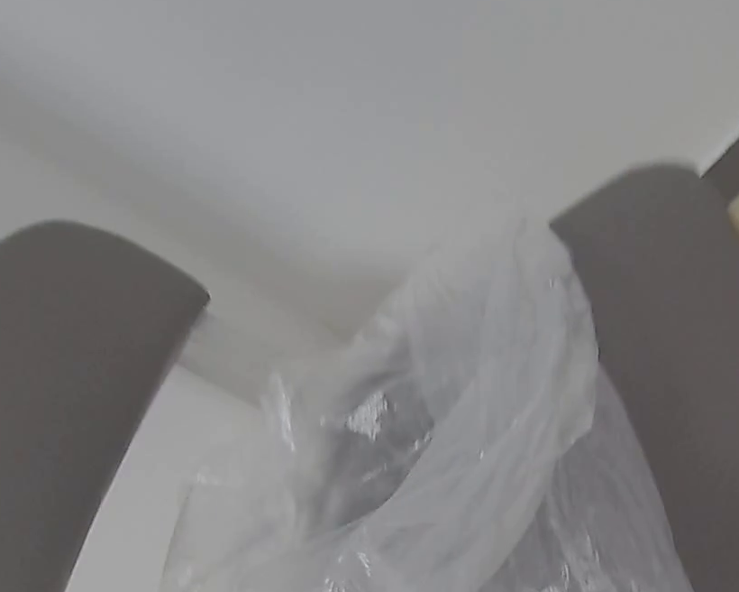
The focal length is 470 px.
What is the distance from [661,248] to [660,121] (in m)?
0.578

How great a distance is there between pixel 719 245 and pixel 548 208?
0.520m

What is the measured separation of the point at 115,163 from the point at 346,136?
1.054 feet

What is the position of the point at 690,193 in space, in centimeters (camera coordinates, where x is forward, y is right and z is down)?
(24.6, 18.7, -7.0)

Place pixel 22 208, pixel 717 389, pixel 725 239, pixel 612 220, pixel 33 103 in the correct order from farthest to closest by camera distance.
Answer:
pixel 33 103
pixel 22 208
pixel 612 220
pixel 725 239
pixel 717 389

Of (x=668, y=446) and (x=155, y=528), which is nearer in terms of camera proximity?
(x=668, y=446)

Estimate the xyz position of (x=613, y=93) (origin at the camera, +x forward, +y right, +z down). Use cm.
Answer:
(64.2, 34.9, -31.8)

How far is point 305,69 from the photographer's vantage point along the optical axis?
0.610 metres

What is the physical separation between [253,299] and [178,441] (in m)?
0.257

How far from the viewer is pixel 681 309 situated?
196 millimetres

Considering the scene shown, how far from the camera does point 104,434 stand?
0.320 meters

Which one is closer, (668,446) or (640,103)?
(668,446)

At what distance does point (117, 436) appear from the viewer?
328mm

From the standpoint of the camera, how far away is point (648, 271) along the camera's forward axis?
0.752ft

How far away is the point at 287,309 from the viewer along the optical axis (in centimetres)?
73.1

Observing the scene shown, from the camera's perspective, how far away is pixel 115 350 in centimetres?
36.4

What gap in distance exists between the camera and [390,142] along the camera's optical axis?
65.8 cm

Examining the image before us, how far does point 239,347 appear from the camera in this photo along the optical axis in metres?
0.467

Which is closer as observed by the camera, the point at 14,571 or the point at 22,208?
the point at 14,571

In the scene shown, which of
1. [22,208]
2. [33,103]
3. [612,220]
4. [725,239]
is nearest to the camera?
[725,239]

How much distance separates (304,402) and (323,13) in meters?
0.527

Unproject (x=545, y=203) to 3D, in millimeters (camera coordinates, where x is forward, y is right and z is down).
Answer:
(705, 267, -151)

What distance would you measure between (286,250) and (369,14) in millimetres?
341
